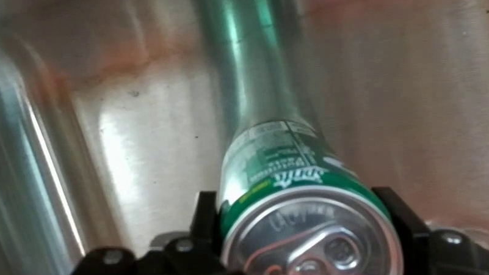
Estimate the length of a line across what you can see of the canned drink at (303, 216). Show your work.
Real size ≈ 4.9 cm
Opposite edges: (220, 220), (388, 213)
Apparent size = √((388 − 220)² + (220 − 213)²) = 168 px
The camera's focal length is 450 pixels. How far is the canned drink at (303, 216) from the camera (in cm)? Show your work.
Depth = focal length × real size / apparent size = 450 × 4.9 / 168 = 13.1 cm
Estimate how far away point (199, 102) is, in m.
0.234
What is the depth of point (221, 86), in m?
0.232
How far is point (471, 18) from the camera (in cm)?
21.5
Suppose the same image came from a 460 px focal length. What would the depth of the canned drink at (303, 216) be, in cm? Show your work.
Depth = focal length × real size / apparent size = 460 × 4.9 / 168 = 13.4 cm
